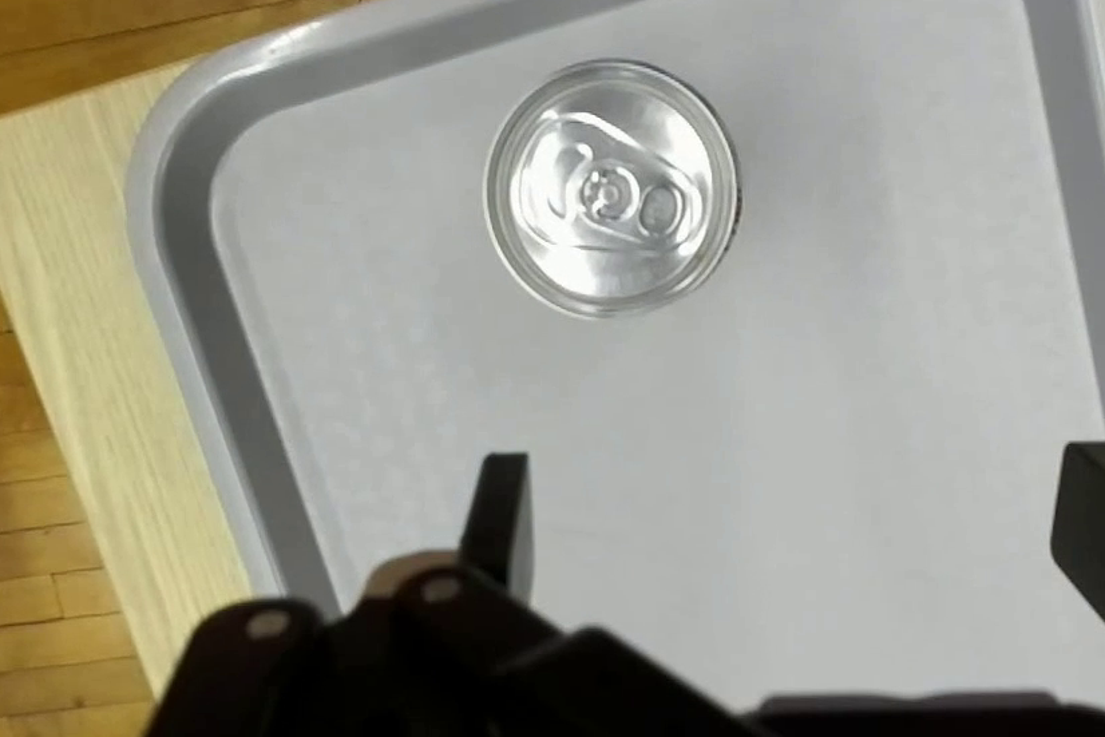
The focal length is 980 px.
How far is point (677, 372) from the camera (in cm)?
32.0
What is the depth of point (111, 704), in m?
1.202
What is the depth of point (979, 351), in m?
0.311
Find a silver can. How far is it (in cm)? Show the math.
Location: (610, 187)
Endpoints: (612, 60), (612, 314)
Size in pixels = 314 − 60 = 254 px
Physical size ≈ 5.3 cm
Depth = focal length × physical size / size in pixels = 980 × 5.3 / 254 = 20.4 cm
